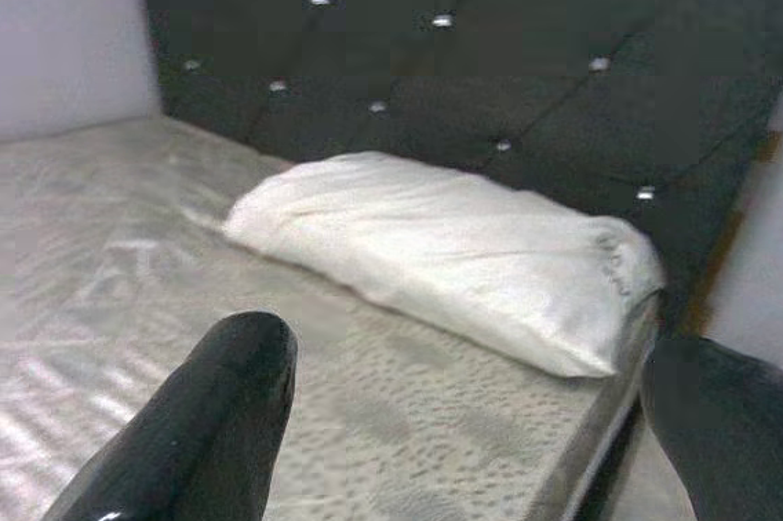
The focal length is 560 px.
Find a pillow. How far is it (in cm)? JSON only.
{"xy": [448, 248], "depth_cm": 78.6}
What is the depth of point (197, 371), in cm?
7.9
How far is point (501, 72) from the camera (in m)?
0.995
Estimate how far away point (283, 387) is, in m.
0.091
